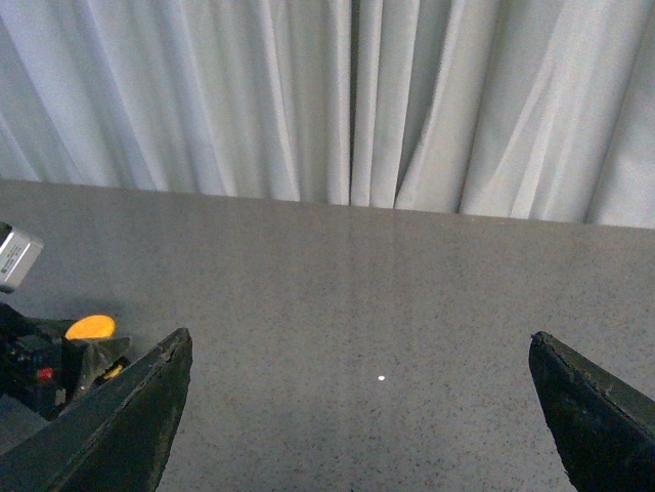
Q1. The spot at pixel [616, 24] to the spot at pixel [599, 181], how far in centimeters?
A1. Roughly 20.4 cm

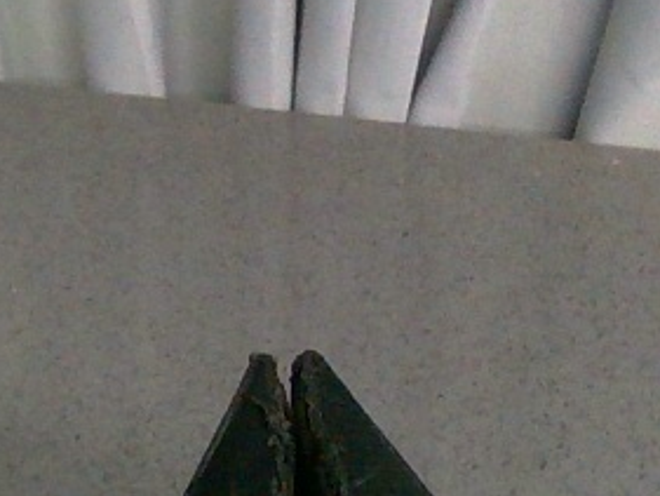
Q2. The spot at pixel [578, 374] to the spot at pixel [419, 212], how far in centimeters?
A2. Roughly 13.2 cm

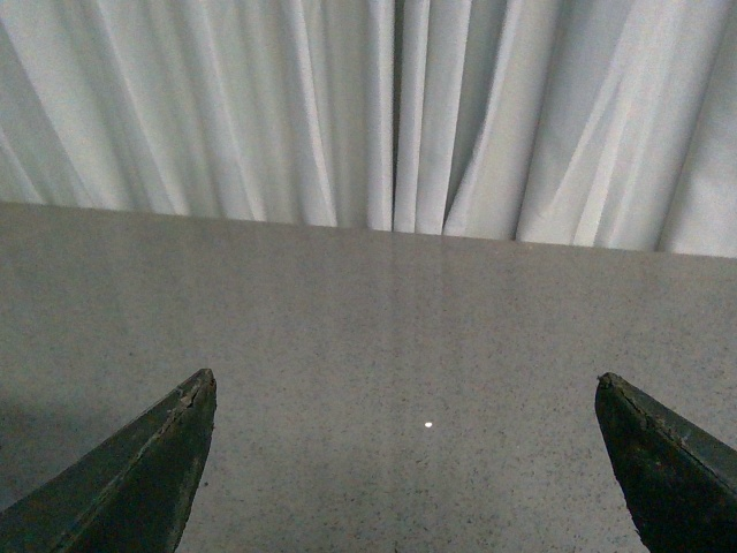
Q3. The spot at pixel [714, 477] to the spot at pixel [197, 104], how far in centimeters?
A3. Roughly 71.8 cm

